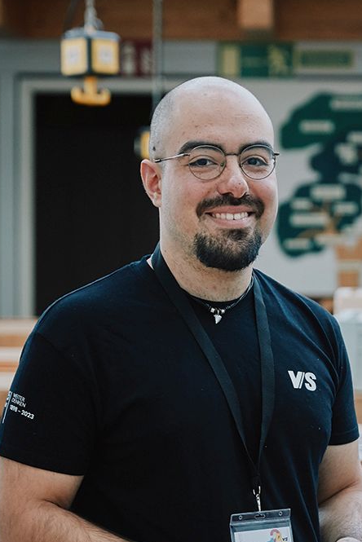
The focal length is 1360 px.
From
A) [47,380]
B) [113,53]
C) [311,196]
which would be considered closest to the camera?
[47,380]

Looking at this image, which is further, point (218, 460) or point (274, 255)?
point (274, 255)

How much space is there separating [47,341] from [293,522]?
483 millimetres

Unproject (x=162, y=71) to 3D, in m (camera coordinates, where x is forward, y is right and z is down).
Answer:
(9.01, -0.12, -1.29)

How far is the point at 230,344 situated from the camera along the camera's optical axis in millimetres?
2117

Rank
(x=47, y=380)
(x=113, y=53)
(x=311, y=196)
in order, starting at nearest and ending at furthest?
(x=47, y=380) < (x=113, y=53) < (x=311, y=196)

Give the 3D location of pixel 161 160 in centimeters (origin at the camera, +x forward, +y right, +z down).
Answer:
(214, -3, -17)

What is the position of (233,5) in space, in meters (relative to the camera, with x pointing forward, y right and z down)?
(8.78, 0.34, -1.67)

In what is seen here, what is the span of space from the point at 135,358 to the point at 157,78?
595cm

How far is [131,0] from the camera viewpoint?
885 centimetres

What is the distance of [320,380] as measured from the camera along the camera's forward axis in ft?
7.21

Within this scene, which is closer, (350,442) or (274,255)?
(350,442)

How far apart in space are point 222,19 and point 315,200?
1284mm

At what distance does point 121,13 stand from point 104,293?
6967 mm

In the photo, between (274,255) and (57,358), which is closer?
(57,358)

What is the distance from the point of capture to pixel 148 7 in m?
8.85

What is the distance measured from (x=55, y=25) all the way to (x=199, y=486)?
7121 mm

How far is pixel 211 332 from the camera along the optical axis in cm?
212

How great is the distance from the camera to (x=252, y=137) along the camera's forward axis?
6.85 feet

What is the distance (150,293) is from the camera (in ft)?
6.96

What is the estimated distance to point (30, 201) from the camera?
355 inches

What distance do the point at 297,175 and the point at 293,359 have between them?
6824 millimetres

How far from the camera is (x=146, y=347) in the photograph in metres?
2.05
